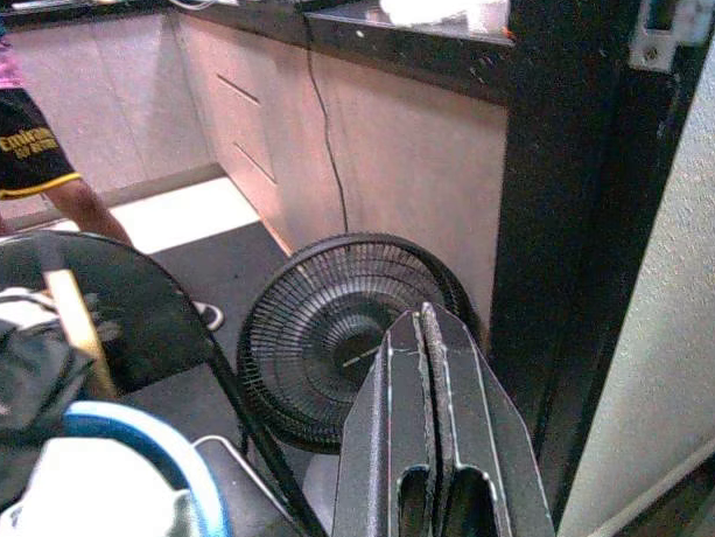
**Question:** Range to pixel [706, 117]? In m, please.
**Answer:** 0.285 m

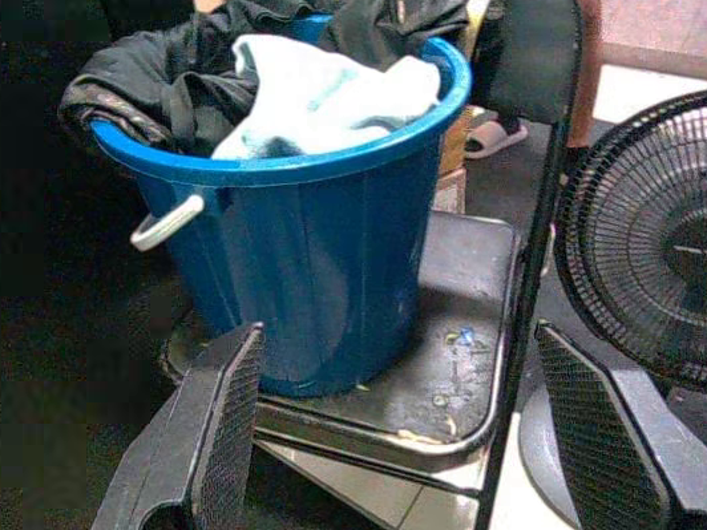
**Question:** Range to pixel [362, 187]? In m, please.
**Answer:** 0.368 m

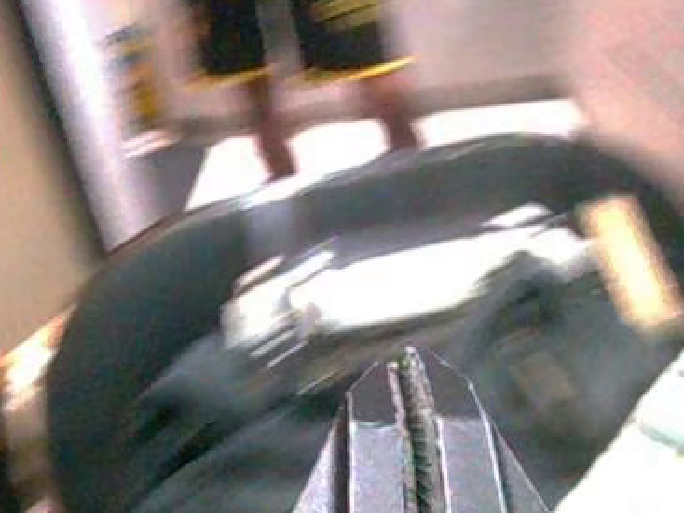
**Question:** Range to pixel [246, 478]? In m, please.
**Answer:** 0.280 m

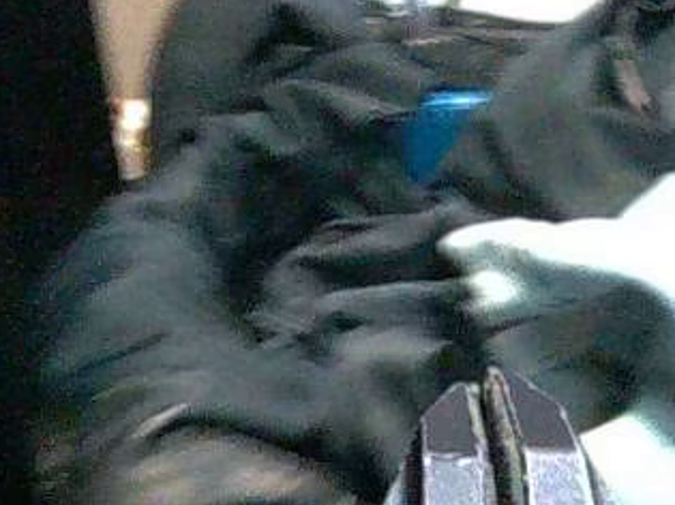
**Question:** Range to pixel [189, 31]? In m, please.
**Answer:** 0.500 m

